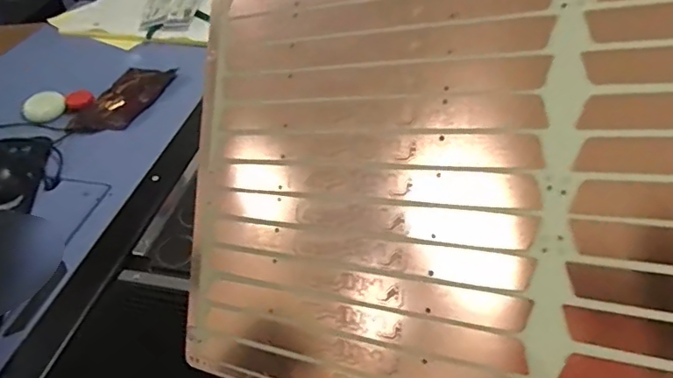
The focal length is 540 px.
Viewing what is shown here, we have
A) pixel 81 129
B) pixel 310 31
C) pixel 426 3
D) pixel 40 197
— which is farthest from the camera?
pixel 81 129

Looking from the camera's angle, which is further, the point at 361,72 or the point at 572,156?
the point at 361,72

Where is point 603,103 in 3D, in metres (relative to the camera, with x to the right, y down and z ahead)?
(0.105, -0.034, 0.214)

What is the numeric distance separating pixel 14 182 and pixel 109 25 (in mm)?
425

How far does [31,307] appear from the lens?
49.6cm

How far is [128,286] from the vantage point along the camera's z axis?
510 millimetres

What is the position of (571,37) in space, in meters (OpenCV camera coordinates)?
(0.096, -0.062, 0.223)

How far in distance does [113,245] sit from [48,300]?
8.0cm

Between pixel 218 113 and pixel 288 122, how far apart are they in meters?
0.05

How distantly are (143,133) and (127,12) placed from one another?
1.127ft

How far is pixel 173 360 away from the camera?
0.46 m

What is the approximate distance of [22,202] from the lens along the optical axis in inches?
23.74

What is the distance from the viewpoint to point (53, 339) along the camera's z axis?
1.550 ft

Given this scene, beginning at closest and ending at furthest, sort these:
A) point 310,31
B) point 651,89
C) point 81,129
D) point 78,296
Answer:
point 651,89 < point 310,31 < point 78,296 < point 81,129

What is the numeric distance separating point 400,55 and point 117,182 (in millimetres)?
458

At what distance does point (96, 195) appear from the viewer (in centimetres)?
60.7

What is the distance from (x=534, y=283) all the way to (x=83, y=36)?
2.936 ft

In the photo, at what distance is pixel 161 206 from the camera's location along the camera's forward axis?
1.979 feet

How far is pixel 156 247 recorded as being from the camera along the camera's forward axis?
0.55 meters

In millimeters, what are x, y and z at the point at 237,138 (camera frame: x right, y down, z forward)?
(-58, -29, 315)

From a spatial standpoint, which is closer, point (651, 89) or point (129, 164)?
point (651, 89)

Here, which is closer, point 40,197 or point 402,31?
point 402,31

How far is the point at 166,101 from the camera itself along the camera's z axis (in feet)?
2.46
